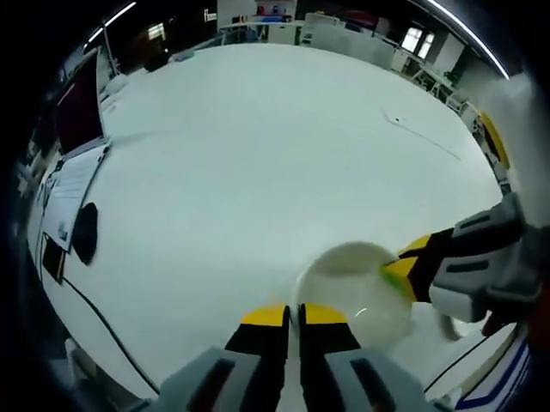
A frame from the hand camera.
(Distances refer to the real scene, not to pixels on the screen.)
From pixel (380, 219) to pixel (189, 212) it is 9.4 in.
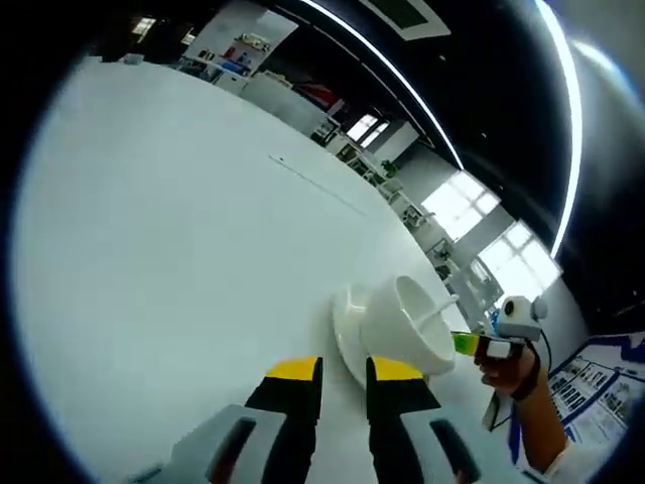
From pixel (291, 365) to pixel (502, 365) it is 11.2 in.
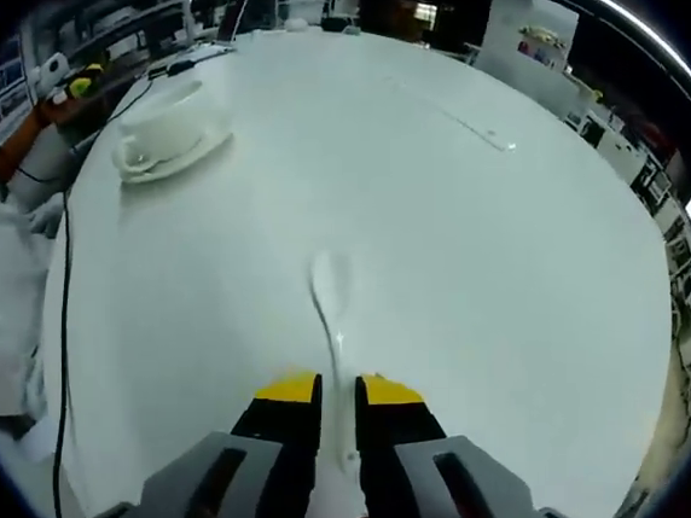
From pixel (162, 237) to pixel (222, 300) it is 3.4 in.
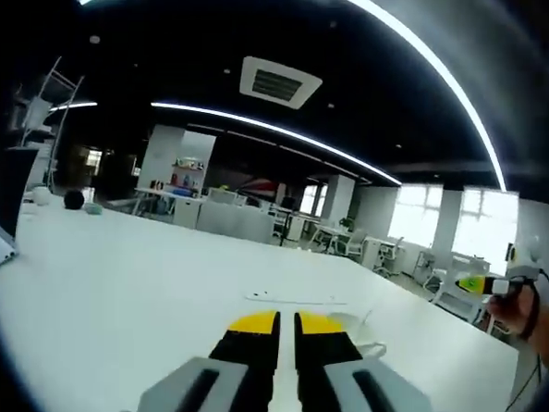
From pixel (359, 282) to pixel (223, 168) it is 187.0 in.
